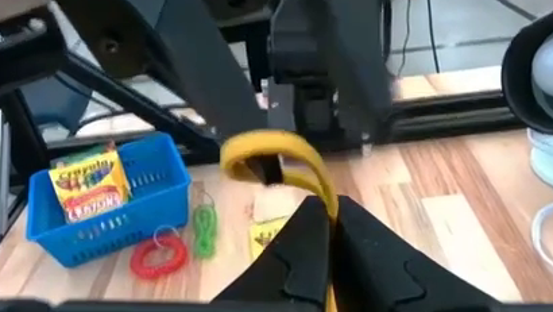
what is distance between the surface at (3, 81) and the surface at (211, 291)
Answer: Close to 11.5 inches.
what is distance between the surface at (53, 278) and the surface at (368, 224)
Answer: Estimated: 16.8 inches.
Give me the depth of the surface at (368, 224).
Answer: Estimated at 3.4 inches.
